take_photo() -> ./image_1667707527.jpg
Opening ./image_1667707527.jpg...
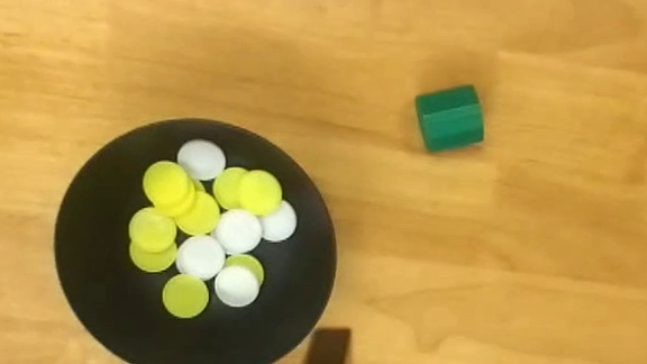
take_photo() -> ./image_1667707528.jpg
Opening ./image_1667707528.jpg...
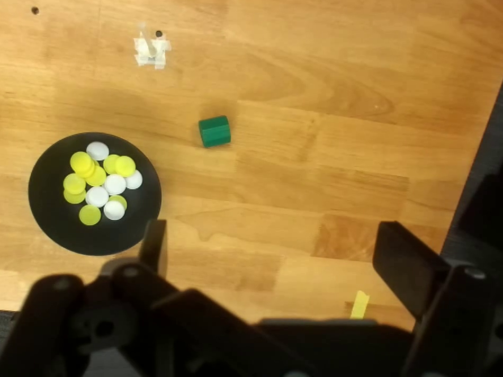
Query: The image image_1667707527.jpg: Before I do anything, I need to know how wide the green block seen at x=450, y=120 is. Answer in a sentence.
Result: It measures about 4 centimeters.
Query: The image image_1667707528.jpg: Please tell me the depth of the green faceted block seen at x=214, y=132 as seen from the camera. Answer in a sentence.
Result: It's roughly 52 centimeters from the lens.
